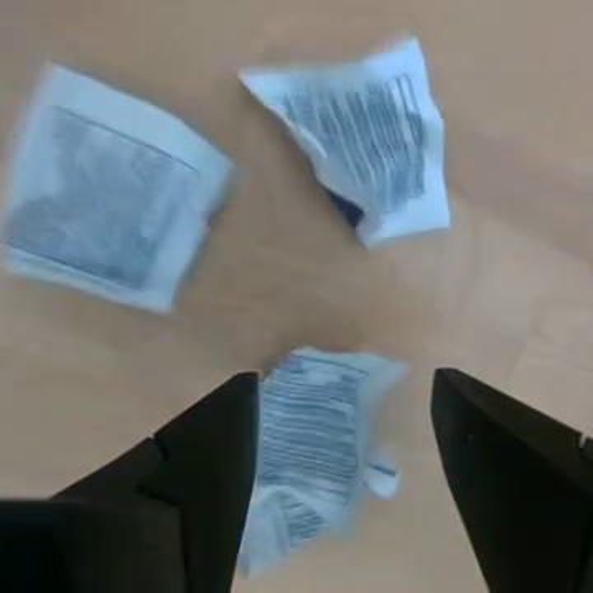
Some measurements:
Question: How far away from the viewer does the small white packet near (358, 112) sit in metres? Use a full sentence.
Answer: In this image, the depth of the small white packet near (358, 112) is roughly 0.127 metres.

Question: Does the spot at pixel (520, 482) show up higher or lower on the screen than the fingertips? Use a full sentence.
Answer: The spot at pixel (520, 482) is lower in the frame.

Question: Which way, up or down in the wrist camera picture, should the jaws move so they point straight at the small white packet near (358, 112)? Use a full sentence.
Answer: In image space, the end effector points at the small white packet near (358, 112) after moving up.

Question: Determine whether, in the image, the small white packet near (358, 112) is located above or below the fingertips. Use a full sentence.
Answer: The small white packet near (358, 112) appears above the fingertips in the image.

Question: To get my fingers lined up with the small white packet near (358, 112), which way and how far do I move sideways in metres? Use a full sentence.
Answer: With respect to the gripper tips, the lateral displacement of the small white packet near (358, 112) is 0.006 metres to the right.

